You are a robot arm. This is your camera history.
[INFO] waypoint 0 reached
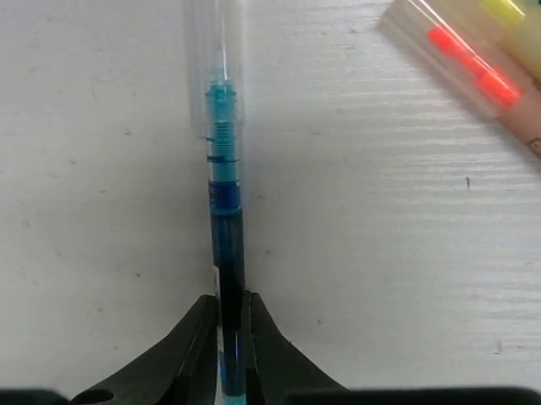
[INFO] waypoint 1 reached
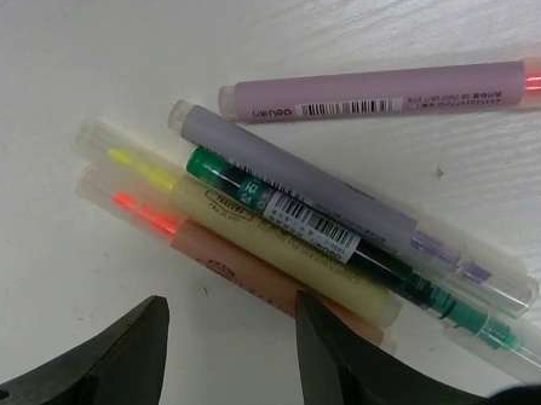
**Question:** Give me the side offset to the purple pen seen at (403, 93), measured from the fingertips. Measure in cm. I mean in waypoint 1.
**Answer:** 4.7 cm to the right, more or less.

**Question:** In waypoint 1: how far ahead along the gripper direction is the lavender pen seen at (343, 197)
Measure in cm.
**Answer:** Looks like 1.9 cm.

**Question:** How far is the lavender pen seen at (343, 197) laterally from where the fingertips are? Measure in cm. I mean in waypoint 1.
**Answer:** Just about 3.3 cm to the right.

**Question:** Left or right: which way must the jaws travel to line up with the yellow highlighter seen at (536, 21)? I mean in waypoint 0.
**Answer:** The yellow highlighter seen at (536, 21)? right.

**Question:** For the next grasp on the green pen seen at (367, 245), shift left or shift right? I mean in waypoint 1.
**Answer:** Confirmed: right.

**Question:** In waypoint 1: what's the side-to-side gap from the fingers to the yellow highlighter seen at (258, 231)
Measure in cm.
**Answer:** It comes to 0.9 cm to the right.

